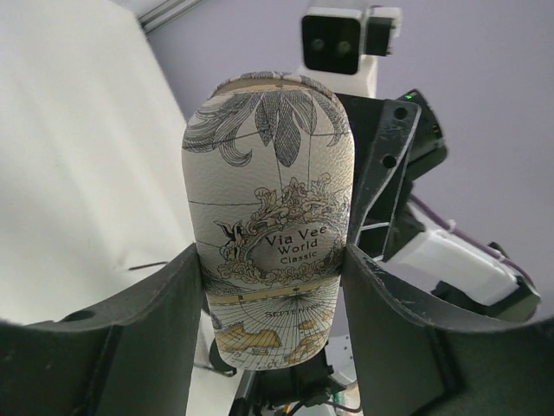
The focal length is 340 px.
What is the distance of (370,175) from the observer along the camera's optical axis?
7.42 inches

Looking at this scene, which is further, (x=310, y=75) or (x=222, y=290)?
(x=310, y=75)

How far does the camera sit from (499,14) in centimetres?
65.8

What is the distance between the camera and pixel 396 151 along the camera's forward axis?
19.5 cm

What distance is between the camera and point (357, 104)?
0.738ft

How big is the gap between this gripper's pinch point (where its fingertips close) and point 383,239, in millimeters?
94

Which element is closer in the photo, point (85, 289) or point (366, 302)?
point (366, 302)

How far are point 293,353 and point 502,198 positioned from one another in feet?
2.499

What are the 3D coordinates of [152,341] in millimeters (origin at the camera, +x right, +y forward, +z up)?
(-32, 83, -34)

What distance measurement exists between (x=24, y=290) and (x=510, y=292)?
0.517 metres

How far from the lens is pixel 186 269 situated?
114 mm

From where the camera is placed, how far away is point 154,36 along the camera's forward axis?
78.8 cm

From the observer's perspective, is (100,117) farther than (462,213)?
No

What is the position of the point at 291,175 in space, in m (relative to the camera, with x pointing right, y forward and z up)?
(0.004, 0.116, 0.011)

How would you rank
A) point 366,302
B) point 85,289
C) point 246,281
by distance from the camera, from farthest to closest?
point 85,289, point 246,281, point 366,302

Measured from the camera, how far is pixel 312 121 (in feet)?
0.373

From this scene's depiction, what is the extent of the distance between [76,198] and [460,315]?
40.7 cm

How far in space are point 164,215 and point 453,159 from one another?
60.6 centimetres

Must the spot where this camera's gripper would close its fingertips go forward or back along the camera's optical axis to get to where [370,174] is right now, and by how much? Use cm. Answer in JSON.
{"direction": "forward", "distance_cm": 3.9}

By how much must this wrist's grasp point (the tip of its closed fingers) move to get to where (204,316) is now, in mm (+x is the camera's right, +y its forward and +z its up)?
(-115, 370, -152)

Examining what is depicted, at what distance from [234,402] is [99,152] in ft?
1.354

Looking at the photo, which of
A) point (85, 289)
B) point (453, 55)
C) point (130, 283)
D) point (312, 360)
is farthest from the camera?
point (453, 55)

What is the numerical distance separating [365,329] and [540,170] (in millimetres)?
802

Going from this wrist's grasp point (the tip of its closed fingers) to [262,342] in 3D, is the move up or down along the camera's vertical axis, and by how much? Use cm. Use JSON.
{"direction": "down", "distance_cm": 4.0}

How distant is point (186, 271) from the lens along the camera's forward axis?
11.4cm

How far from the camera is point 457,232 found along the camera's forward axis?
0.377 metres

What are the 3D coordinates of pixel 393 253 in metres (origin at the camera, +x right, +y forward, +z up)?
(0.122, 0.360, -0.050)
